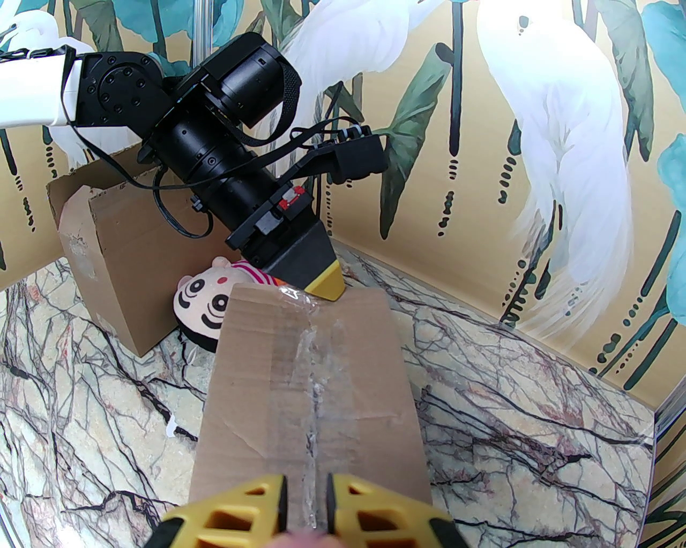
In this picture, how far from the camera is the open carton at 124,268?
364 mm.

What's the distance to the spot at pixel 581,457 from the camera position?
309 mm.

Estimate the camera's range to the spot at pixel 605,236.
367 mm.

